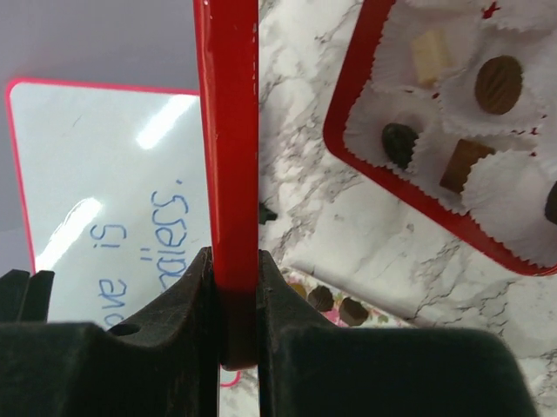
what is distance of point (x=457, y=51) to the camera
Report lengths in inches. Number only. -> 10.4
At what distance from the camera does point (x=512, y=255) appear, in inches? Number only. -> 9.1
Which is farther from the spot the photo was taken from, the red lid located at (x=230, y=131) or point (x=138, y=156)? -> point (x=138, y=156)
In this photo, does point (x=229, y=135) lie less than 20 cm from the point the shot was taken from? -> Yes
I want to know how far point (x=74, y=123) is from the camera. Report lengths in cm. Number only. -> 42.7
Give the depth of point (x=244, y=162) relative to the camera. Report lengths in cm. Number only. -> 9.1
